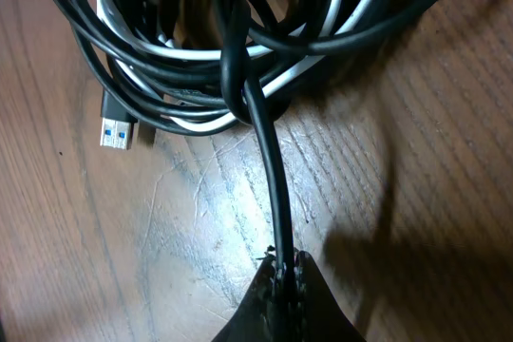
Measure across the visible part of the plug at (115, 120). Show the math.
True size: about 1.4 cm
Opposite edges: (103, 119), (135, 122)
Size in the image = sqrt((135 - 103)^2 + (122 - 119)^2) = 32 px
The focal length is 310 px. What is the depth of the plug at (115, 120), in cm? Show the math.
Distance = focal length * true size / size in the image = 310 * 1.4 / 32 = 13.6 cm
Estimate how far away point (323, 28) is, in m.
0.092
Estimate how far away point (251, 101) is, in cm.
8.2
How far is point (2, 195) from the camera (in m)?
0.200
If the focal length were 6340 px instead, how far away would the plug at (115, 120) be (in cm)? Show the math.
Distance = focal length * true size / size in the image = 6340 * 1.4 / 32 = 277.4 cm
